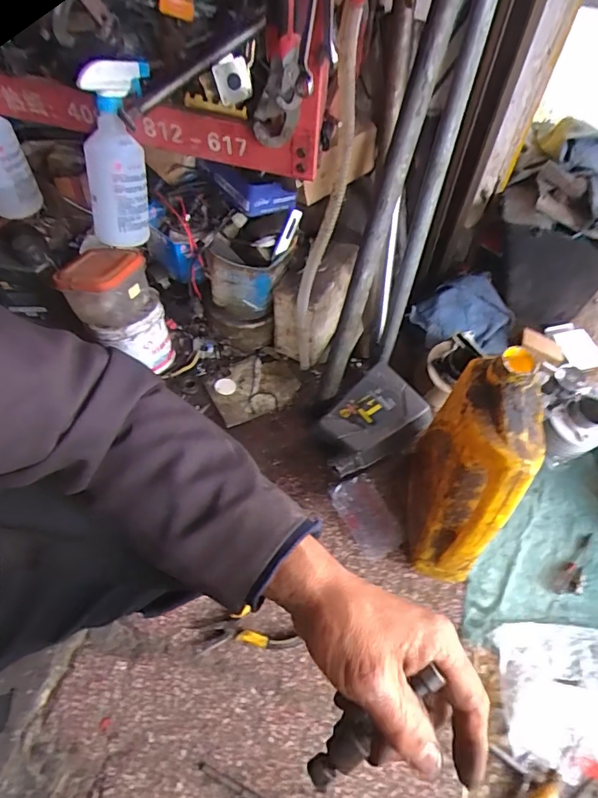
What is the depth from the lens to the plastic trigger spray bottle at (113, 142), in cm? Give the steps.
Edges: (112, 61), (114, 247)
Actual size parallel to the image plane ≈ 23.8 cm
Size in pixels = √((114 − 112)² + (247 − 61)²) = 186 px
Focal length ≈ 480 px
Distance from the camera = focal length × actual size / size in pixels = 480 × 23.8 / 186 = 61.4 cm
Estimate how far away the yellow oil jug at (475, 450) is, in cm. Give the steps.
Edges: (536, 360), (409, 560)
Actual size parallel to the image plane ≈ 31.7 cm
Size in pixels = √((536 − 409)² + (560 − 360)²) = 237 px
Distance from the camera = focal length × actual size / size in pixels = 480 × 31.7 / 237 = 64.2 cm
